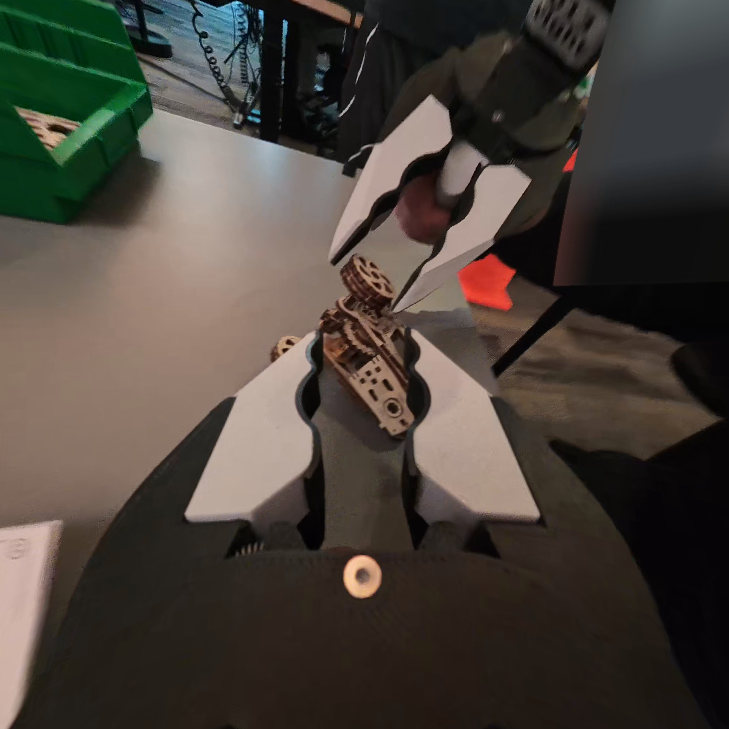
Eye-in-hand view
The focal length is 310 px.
**Distance of the wooden model assembly at column 365, row 363 from the lens?
1. 17.9 centimeters
2. 30.2 centimeters**
1

**Need to know if the grey table at column 197, row 276 is further from the camera than pixel column 716, row 630.
1. No
2. Yes**
2

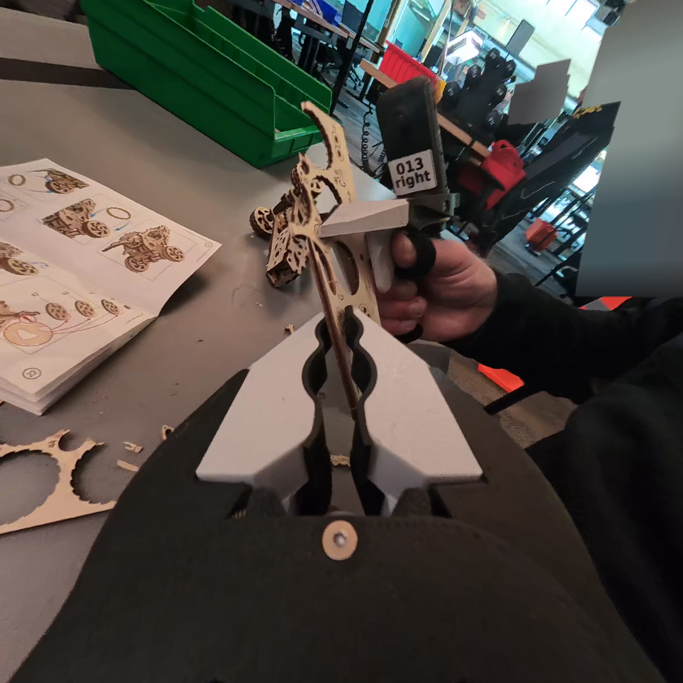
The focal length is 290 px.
**Distance of pixel column 146, row 275 from the lens?
1. 6.5 centimeters
2. 21.8 centimeters
3. 11.9 centimeters**
2

**Need to know if the tabletop at column 155, row 122 is further from the camera than pixel column 638, row 314.
1. No
2. Yes**
2

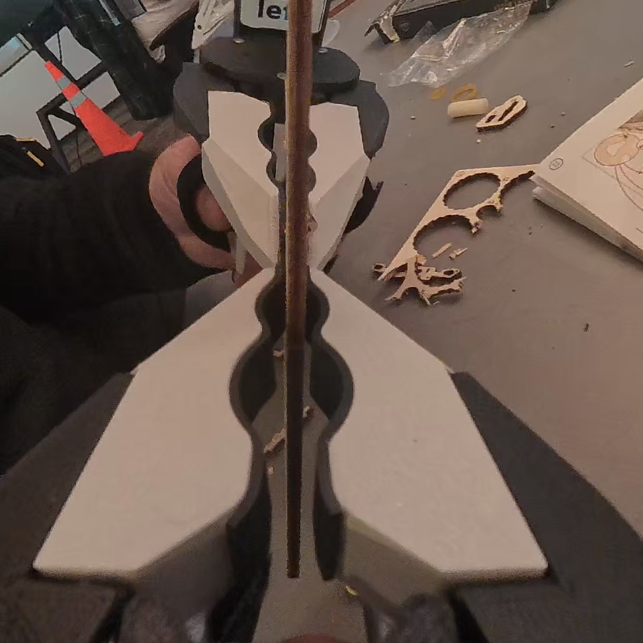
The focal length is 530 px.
**Distance of the thin wooden sheet at column 300, row 168 from the lens?
1. 7.2 centimeters
2. 10.5 centimeters
3. 15.2 centimeters**
2

**Need to know if pixel column 178, row 208 is further from the camera than pixel column 332, row 202.
1. Yes
2. No**
1

